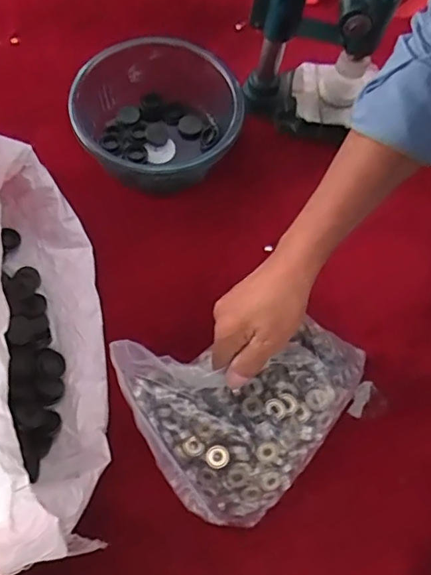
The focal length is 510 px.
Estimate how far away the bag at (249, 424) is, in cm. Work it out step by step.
Edges: (119, 386), (373, 386)
True span ≈ 25.9 cm
Span in the image = 373 - 119 = 254 px
Distance from the camera = focal length · true span / span in the image = 510 · 25.9 / 254 = 52.0 cm
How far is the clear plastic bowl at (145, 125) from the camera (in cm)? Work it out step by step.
Edges: (68, 115), (244, 115)
True span ≈ 23.1 cm
Span in the image = 244 - 68 = 176 px
Distance from the camera = focal length · true span / span in the image = 510 · 23.1 / 176 = 66.9 cm
